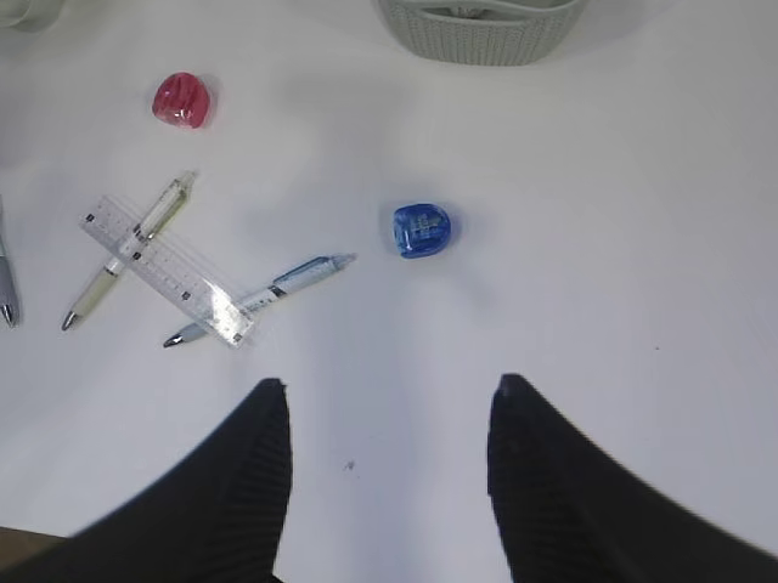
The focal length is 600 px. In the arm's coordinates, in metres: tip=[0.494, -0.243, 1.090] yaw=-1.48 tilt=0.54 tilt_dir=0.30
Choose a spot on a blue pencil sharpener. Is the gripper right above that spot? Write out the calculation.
Blue pencil sharpener: pixel (419, 230)
Spot straight below the gripper: (431, 345)
Error right in the picture ~ -0.007 m
Error up in the picture ~ 0.082 m
Picture right, in the arm's axes = (cos(yaw), sin(yaw)) = (cos(-1.48), sin(-1.48)) = (0.091, -0.996)
Picture up, in the arm's axes = (-sin(yaw), cos(yaw)) = (0.996, 0.091)
Move = error right * picture right + error up * picture up = -0.007 * (0.091, -0.996) + 0.082 * (0.996, 0.091) = (0.081, 0.014) m
Target = tip + move = (0.494, -0.243) + (0.081, 0.014) = (0.575, -0.229) m
Distance to move = sqrt(0.081**2 + 0.014**2) = 0.082 m
Lined up (within 0.02 m)? 0.082 >= 0.02, so no
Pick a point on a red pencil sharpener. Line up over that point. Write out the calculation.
Red pencil sharpener: pixel (181, 97)
Spot straight below the gripper: (431, 345)
Error right in the picture ~ -0.188 m
Error up in the picture ~ 0.191 m
Picture right, in the arm's axes = (cos(yaw), sin(yaw)) = (cos(-1.48), sin(-1.48)) = (0.091, -0.996)
Picture up, in the arm's axes = (-sin(yaw), cos(yaw)) = (0.996, 0.091)
Move = error right * picture right + error up * picture up = -0.188 * (0.091, -0.996) + 0.191 * (0.996, 0.091) = (0.173, 0.205) m
Target = tip + move = (0.494, -0.243) + (0.173, 0.205) = (0.667, -0.038) m
Distance to move = sqrt(0.173**2 + 0.205**2) = 0.268 m
Lined up before moving (within 0.02 m)? 0.268 >= 0.02, so no
